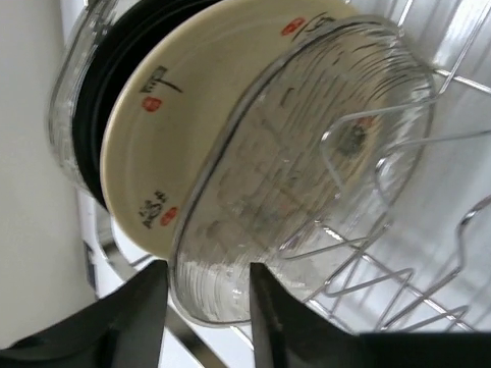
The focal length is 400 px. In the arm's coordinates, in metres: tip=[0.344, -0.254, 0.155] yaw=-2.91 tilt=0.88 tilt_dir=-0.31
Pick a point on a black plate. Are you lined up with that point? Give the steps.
Black plate: at (140, 30)
Going straight down, the gripper lands at: (389, 176)
Error right in the picture: about -0.061 m
Error up in the picture: about 0.080 m
Picture right, in the arm's axes = (cos(yaw), sin(yaw)) = (cos(-2.91), sin(-2.91)) = (-0.973, -0.230)
Picture up, in the arm's axes = (-sin(yaw), cos(yaw)) = (0.230, -0.973)
Move = error right * picture right + error up * picture up = -0.061 * (-0.973, -0.230) + 0.080 * (0.230, -0.973) = (0.078, -0.064) m
Goal = tip + move = (0.344, -0.254) + (0.078, -0.064) = (0.422, -0.318) m
Distance to move = sqrt(0.078^2 + (-0.064)^2) = 0.101 m
Lined up (within 0.02 m)? 0.101 >= 0.02, so no
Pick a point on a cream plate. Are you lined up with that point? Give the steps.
Cream plate: at (175, 103)
Going straight down, the gripper lands at: (389, 176)
Error right in the picture: about -0.047 m
Error up in the picture: about 0.051 m
Picture right, in the arm's axes = (cos(yaw), sin(yaw)) = (cos(-2.91), sin(-2.91)) = (-0.973, -0.230)
Picture up, in the arm's axes = (-sin(yaw), cos(yaw)) = (0.230, -0.973)
Move = error right * picture right + error up * picture up = -0.047 * (-0.973, -0.230) + 0.051 * (0.230, -0.973) = (0.057, -0.039) m
Goal = tip + move = (0.344, -0.254) + (0.057, -0.039) = (0.401, -0.293) m
Distance to move = sqrt(0.057^2 + (-0.039)^2) = 0.069 m
Lined up (within 0.02 m)? 0.069 >= 0.02, so no
